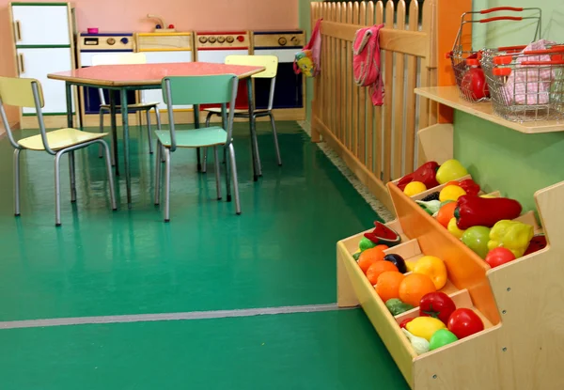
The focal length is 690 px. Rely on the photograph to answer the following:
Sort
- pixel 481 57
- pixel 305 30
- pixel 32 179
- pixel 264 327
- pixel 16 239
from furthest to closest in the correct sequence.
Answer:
pixel 305 30 → pixel 32 179 → pixel 16 239 → pixel 264 327 → pixel 481 57

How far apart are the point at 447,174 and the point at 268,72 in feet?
8.75

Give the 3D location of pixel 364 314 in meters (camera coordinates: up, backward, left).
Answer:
(-0.46, -2.69, -0.32)

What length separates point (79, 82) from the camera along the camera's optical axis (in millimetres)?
4184

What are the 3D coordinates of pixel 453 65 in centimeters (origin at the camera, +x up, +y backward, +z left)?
(47, -250, -62)

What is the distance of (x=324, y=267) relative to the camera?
10.5ft

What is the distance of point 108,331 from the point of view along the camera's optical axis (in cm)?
260

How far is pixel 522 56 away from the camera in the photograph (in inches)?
75.9

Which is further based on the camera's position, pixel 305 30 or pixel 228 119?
pixel 305 30

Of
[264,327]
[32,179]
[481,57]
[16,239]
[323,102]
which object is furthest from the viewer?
[323,102]

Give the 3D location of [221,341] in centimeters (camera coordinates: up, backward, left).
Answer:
(-53, -250, 22)

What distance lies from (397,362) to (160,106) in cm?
540

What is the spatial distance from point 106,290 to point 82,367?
2.23 feet

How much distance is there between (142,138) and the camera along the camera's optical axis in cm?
635

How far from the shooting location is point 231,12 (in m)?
7.56

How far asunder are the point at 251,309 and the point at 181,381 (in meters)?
0.58

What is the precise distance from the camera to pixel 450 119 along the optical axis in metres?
2.88

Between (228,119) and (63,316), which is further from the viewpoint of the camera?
(228,119)

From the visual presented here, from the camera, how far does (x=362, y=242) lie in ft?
8.68

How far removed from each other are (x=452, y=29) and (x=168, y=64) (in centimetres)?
281

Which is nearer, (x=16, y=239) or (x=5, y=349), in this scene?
(x=5, y=349)

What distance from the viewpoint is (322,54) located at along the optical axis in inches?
228

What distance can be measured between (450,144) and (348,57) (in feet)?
6.66
